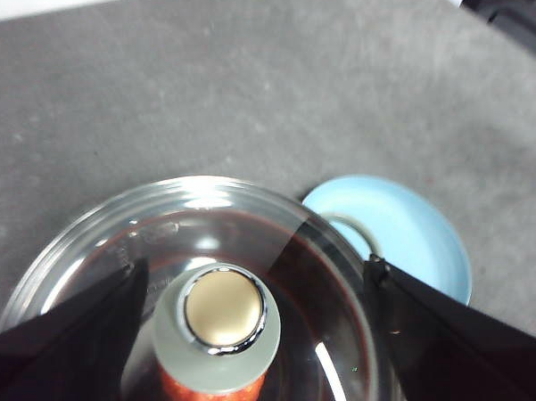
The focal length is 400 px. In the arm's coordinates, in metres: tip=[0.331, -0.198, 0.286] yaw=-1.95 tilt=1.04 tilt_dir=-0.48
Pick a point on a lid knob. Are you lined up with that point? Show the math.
Lid knob: at (222, 316)
Going straight down, the gripper lands at: (232, 346)
Gap right in the picture ≈ -0.005 m
Gap up in the picture ≈ 0.013 m
Picture right, in the arm's axes = (cos(yaw), sin(yaw)) = (cos(-1.95), sin(-1.95)) = (-0.370, -0.929)
Picture up, in the arm's axes = (-sin(yaw), cos(yaw)) = (0.929, -0.370)
Move = gap right × picture right + gap up × picture up = -0.005 × (-0.370, -0.929) + 0.013 × (0.929, -0.370) = (0.014, 0.000) m
Goal = tip + move = (0.331, -0.198) + (0.014, 0.000) = (0.345, -0.198) m
Distance to move = √(0.014² + 0.000²) = 0.014 m
Lined up (within 0.02 m)? 0.014 < 0.02, so yes
